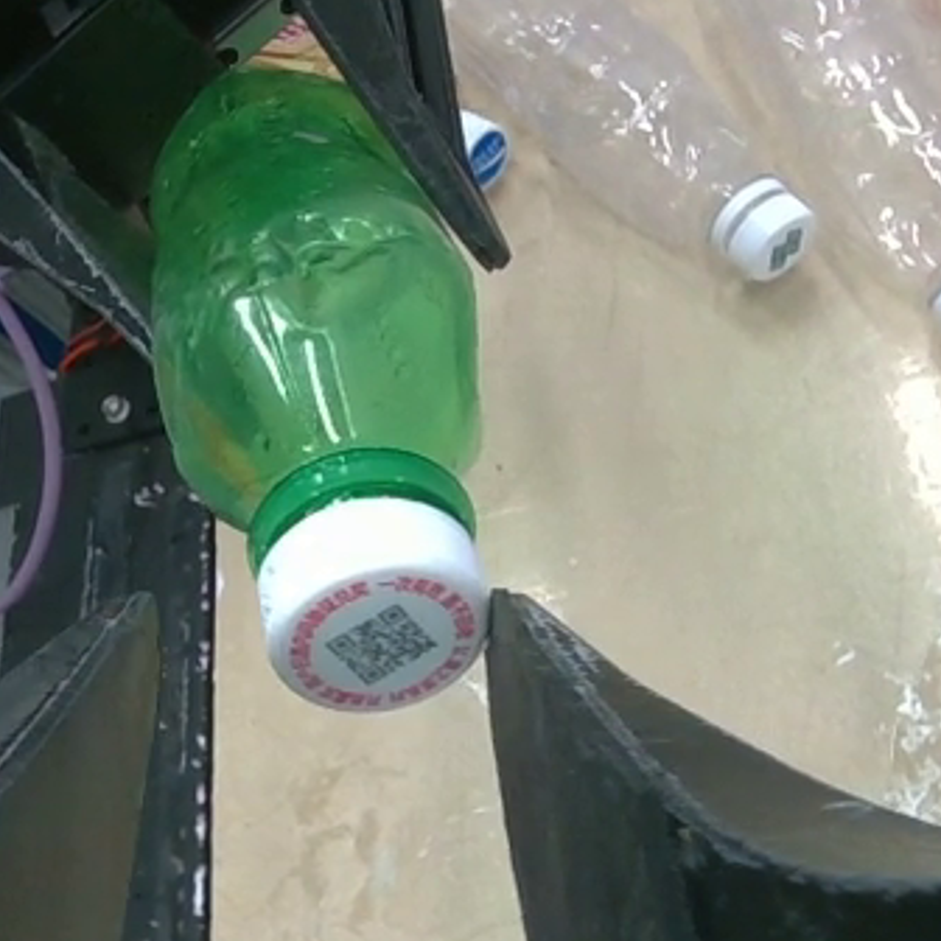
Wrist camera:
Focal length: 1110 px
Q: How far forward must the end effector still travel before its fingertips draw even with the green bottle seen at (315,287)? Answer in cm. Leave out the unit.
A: 4.6
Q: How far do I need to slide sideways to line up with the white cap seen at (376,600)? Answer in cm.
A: right 0.7
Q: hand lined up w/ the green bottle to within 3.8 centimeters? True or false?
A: true
